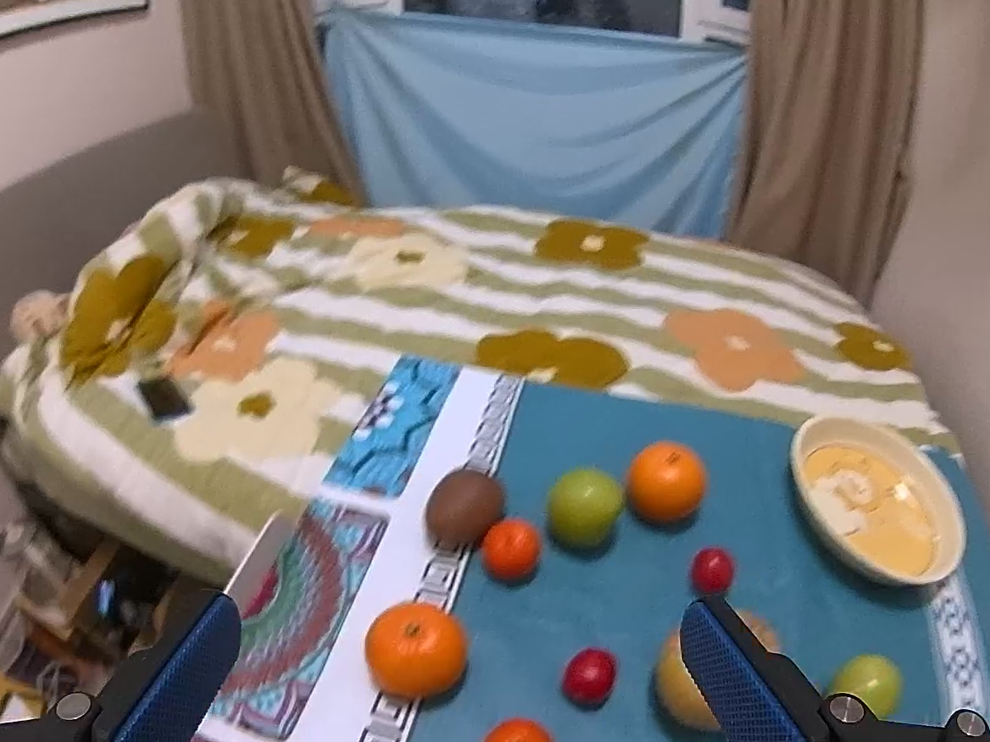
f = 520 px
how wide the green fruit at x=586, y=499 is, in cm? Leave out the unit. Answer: 5.1
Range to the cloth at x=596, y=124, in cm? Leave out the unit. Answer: 132.8
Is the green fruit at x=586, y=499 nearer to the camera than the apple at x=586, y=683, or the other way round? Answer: apple
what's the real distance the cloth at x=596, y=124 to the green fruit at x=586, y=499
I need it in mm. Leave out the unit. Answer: 1451
